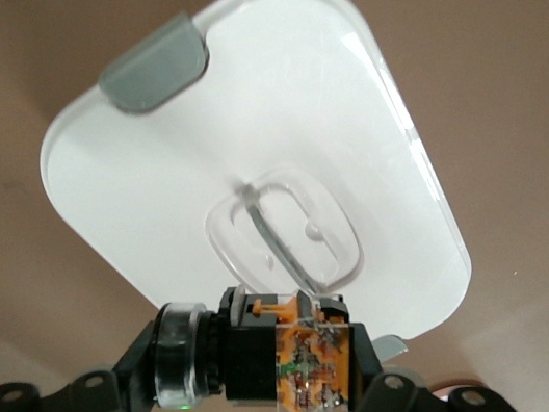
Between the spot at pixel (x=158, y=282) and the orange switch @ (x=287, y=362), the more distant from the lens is the spot at pixel (x=158, y=282).
